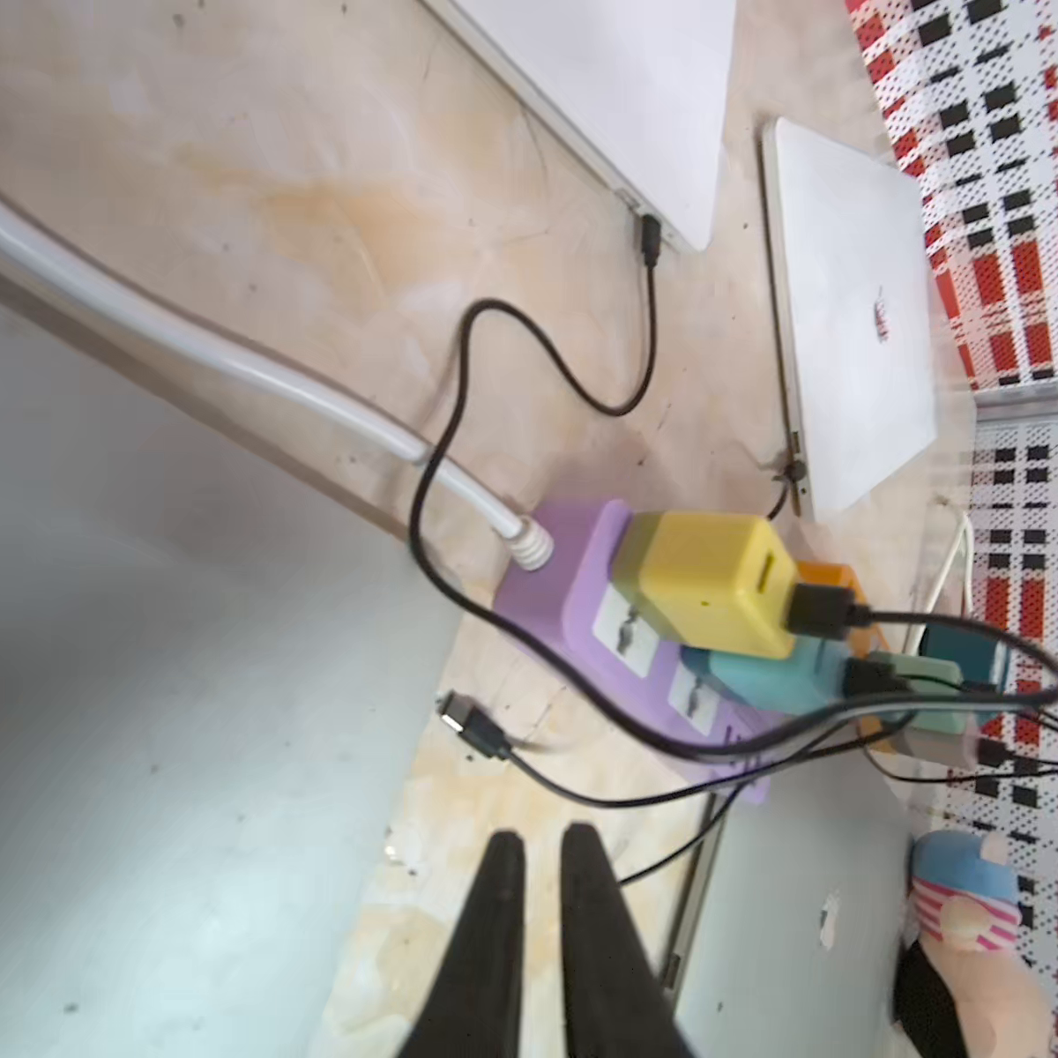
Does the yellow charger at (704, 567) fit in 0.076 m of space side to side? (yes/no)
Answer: Yes.
